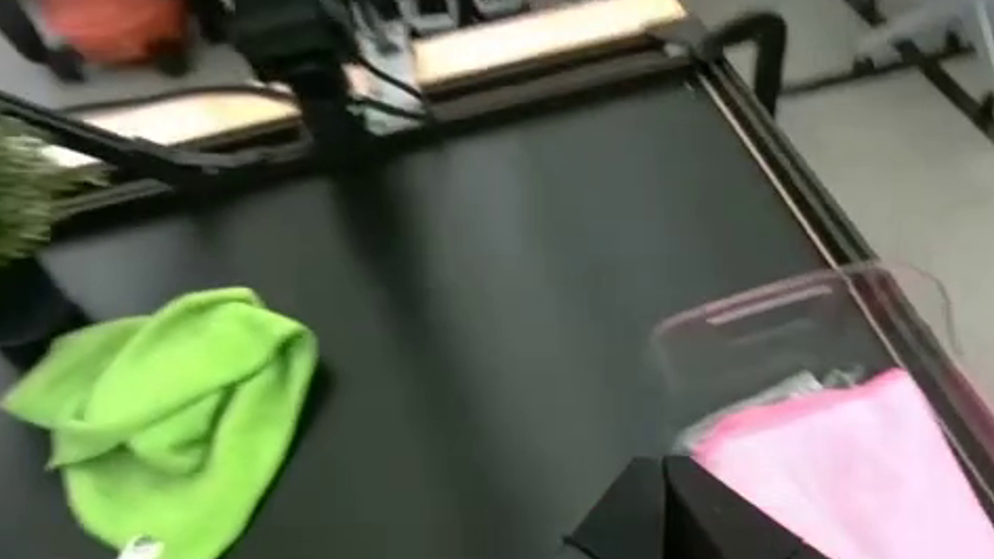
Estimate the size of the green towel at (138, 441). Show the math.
Real size ~ 18.7 cm
Edges: (82, 525), (240, 289)
Size in pixels = sqrt((240 - 82)**2 + (525 - 289)**2) = 284 px
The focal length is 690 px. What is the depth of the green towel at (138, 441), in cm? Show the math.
Distance from the camera = focal length * real size / size in pixels = 690 * 18.7 / 284 = 45.4 cm
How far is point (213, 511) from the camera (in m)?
0.432
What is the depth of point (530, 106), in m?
0.660
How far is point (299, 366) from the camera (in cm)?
47.9
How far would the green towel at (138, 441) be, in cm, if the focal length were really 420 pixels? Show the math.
Distance from the camera = focal length * real size / size in pixels = 420 * 18.7 / 284 = 27.7 cm
